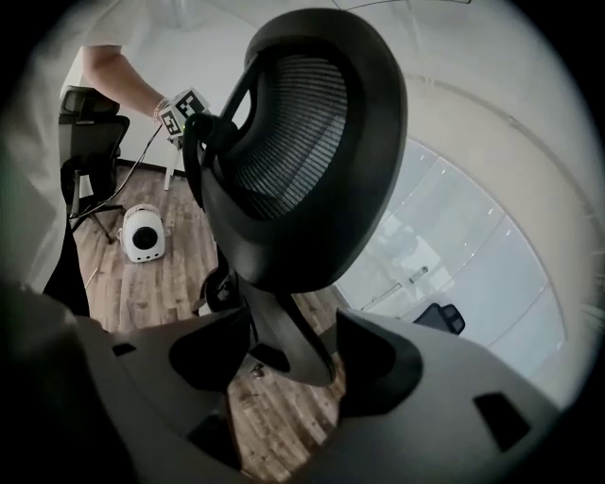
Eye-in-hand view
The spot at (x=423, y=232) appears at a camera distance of 1.42 meters.
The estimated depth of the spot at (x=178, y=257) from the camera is 1.03 meters.
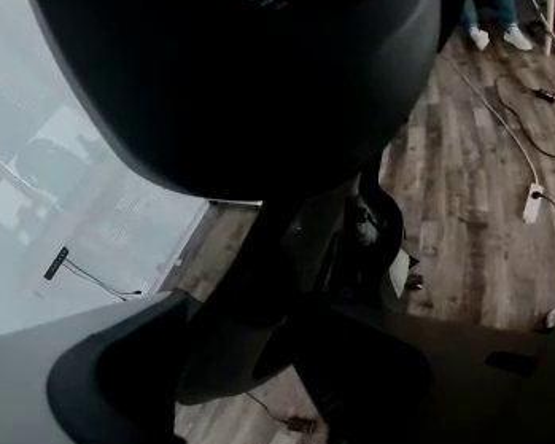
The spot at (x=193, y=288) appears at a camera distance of 1.54 meters.
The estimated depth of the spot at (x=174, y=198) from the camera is 1.67 meters.
